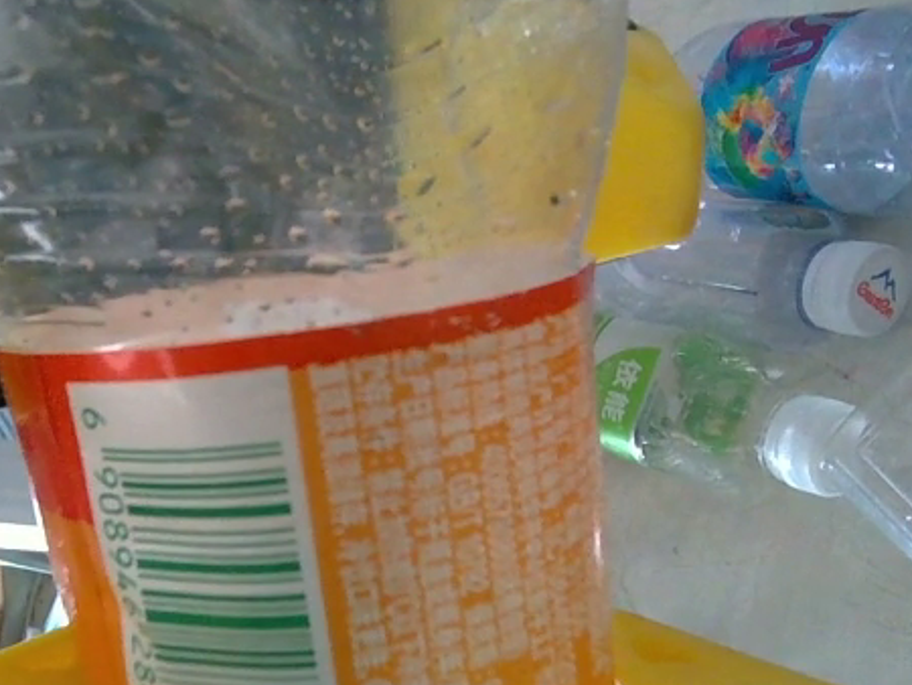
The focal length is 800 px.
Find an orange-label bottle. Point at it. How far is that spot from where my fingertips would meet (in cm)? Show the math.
Where the fingertips would meet: pixel (355, 657), depth ≈ 9.3 cm
Orange-label bottle: pixel (327, 531), depth ≈ 4.9 cm
Forward = object depth − fingertip depth = 4.9 − 9.3 = -4.4 cm
Right of the fingertips ≈ -0.2 cm
Down from the fingertips ≈ -2.4 cm
Total distance = √(forward² + right² + down²) = √((-4.4)² + (-0.2)² + (-2.4)²) = 5.0 cm
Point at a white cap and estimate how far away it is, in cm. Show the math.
Position in the image: (854, 278)
Opposite edges: (854, 242), (854, 335)
Apparent span = 335 − 242 = 93 px
Actual span ≈ 3.2 cm
Depth = focal length × actual span ÷ apparent span = 800 × 3.2 ÷ 93 = 27.5 cm
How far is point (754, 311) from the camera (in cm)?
29.4
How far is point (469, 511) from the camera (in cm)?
5.2
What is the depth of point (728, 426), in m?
0.31
